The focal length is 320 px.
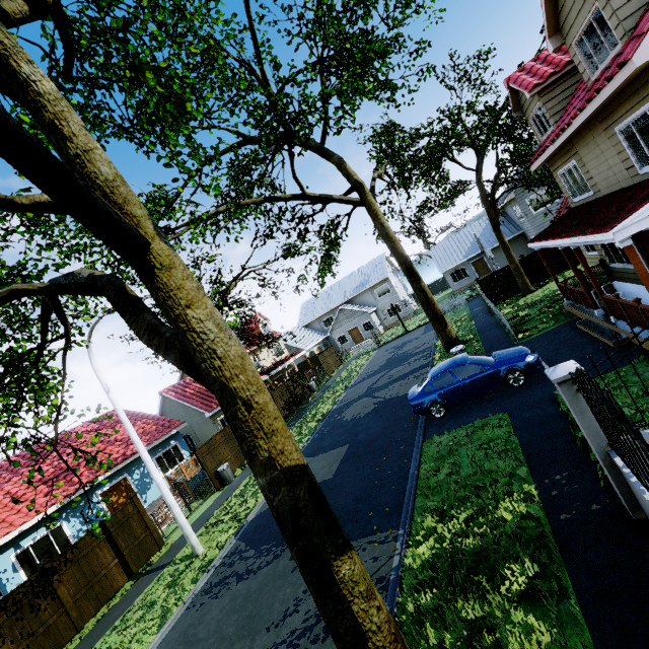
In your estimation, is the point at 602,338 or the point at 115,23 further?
the point at 602,338

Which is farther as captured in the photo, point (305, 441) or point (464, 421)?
point (305, 441)

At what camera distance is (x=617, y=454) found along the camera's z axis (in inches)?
179

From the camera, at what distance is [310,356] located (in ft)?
135

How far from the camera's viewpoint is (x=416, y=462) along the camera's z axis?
972cm

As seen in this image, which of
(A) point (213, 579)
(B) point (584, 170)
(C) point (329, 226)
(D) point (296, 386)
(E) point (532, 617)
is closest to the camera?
(E) point (532, 617)

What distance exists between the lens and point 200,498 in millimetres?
16141

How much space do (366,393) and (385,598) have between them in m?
14.1

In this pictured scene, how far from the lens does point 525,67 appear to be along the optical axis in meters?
11.9

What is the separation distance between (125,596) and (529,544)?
13.4 m

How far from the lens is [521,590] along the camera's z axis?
15.8 ft

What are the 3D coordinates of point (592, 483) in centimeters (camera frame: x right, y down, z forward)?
(482, 285, 583)

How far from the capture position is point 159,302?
9.93ft

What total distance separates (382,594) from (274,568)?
373cm

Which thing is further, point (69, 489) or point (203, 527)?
point (69, 489)

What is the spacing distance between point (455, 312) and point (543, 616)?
26774 mm

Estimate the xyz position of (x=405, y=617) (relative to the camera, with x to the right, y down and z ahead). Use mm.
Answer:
(1336, 4849, 5379)

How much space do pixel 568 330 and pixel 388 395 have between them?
8461 millimetres

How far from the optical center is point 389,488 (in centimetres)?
928

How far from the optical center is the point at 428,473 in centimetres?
898

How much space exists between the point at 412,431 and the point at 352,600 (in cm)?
975

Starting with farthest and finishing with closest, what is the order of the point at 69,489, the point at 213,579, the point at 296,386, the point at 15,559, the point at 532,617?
the point at 296,386, the point at 69,489, the point at 15,559, the point at 213,579, the point at 532,617

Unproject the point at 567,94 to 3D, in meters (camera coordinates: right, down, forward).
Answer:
(8.24, -7.80, 11.02)
